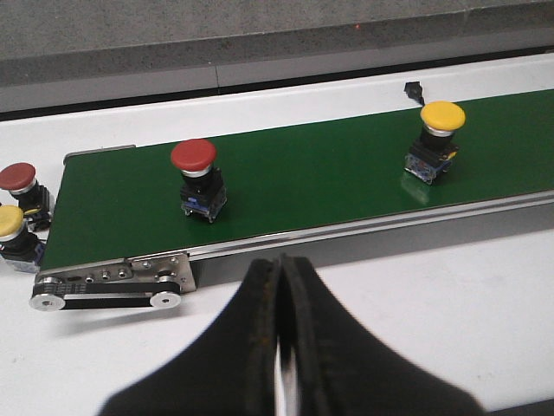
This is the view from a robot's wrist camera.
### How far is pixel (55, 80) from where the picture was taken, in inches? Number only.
23.6

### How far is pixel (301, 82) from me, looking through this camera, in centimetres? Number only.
66.9

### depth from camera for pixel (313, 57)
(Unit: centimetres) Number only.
63.2

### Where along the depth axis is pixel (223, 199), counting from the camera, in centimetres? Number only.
40.8

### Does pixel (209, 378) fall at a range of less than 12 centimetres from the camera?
yes

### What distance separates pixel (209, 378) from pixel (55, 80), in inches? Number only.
25.2

